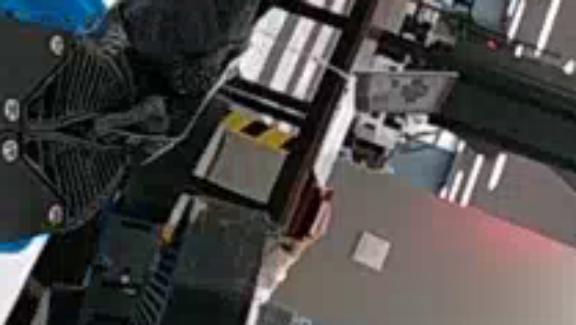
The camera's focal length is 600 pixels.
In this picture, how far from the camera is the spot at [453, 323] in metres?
2.55 m
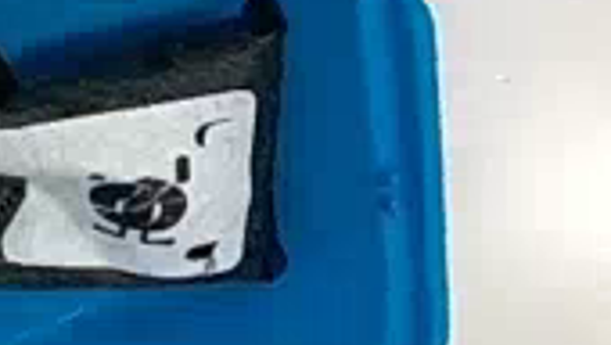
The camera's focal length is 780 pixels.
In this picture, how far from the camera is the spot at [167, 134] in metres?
0.19 m
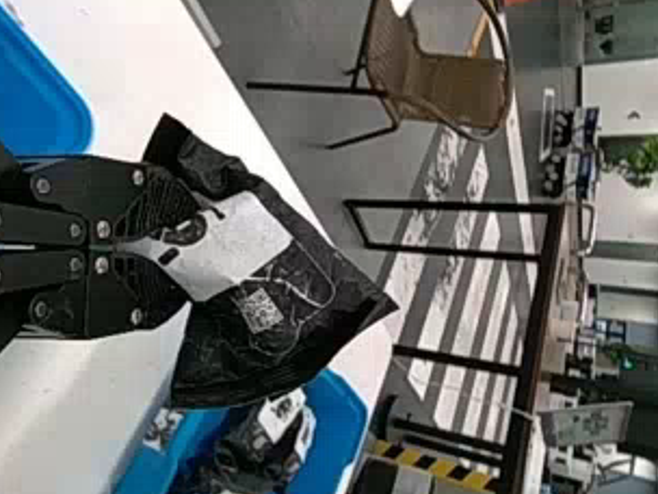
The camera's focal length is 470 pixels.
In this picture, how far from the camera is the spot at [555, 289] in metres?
1.54 m
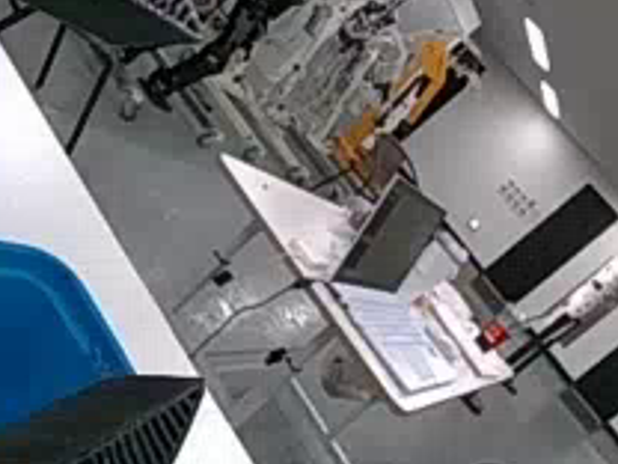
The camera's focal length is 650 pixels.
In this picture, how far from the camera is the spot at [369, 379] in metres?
1.06 m
